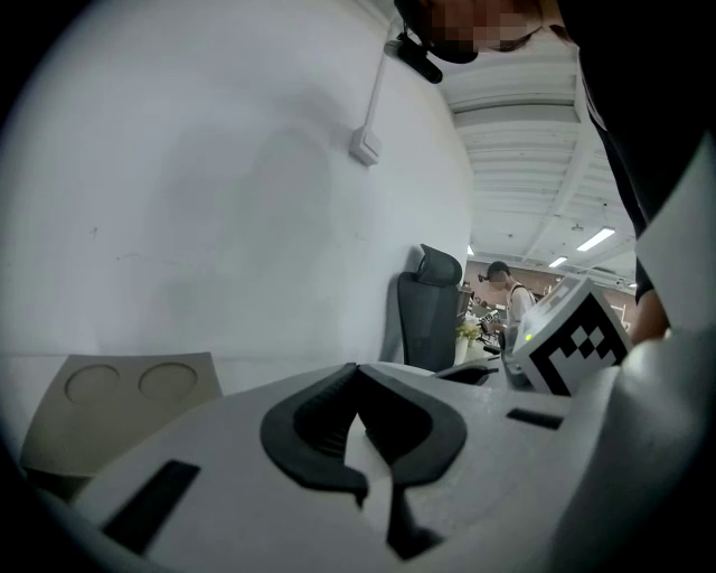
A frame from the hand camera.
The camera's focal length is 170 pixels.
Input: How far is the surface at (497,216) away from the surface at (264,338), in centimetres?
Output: 464.4 centimetres
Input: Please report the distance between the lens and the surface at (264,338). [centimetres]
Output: 34.5 centimetres
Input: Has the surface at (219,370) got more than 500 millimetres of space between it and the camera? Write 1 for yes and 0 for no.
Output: 0
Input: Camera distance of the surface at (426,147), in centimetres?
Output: 76.6 centimetres
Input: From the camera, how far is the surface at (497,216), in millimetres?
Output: 3077 millimetres
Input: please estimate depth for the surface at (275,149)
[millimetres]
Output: 283 millimetres
